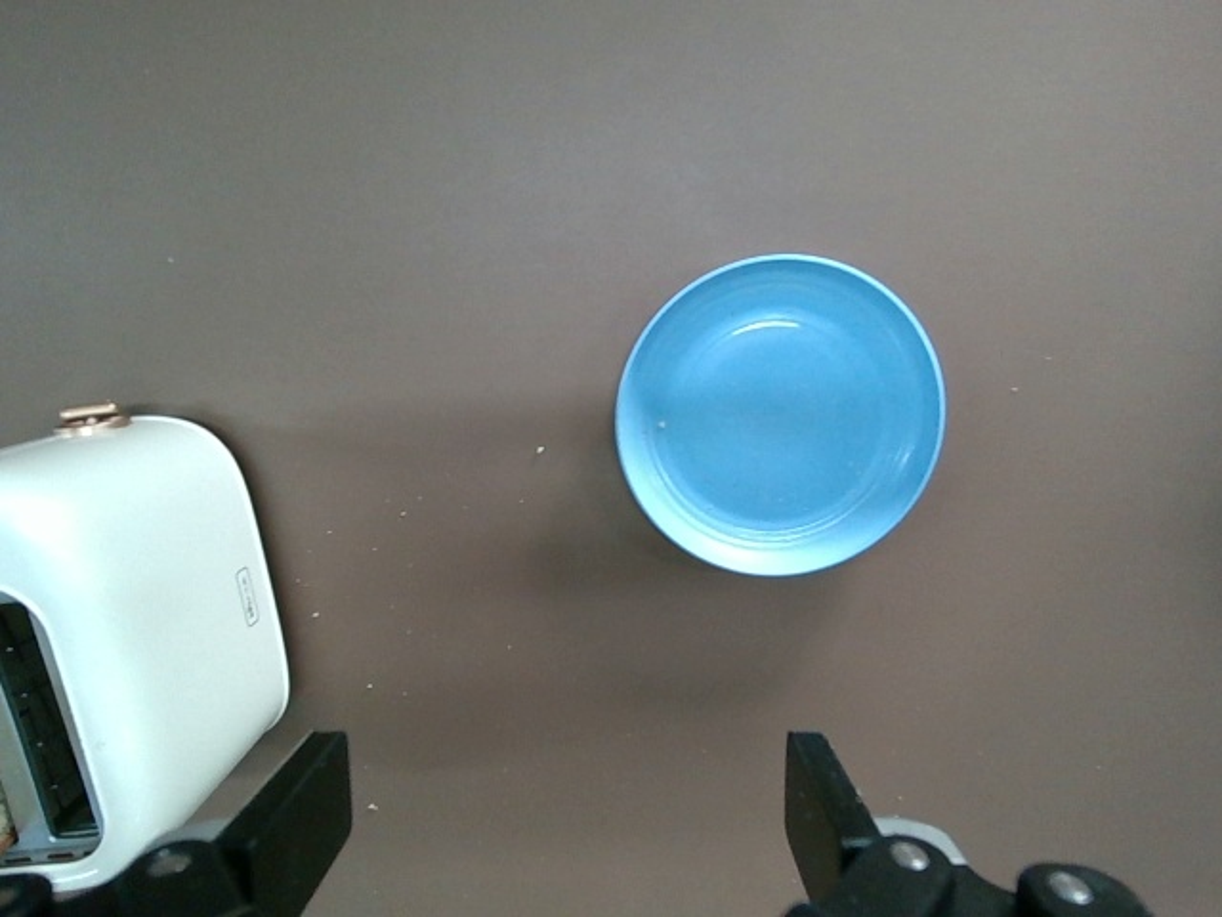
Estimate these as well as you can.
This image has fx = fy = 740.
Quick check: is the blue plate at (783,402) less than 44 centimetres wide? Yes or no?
Yes
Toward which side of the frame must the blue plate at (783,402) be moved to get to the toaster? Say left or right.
Left
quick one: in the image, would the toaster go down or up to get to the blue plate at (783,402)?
Up
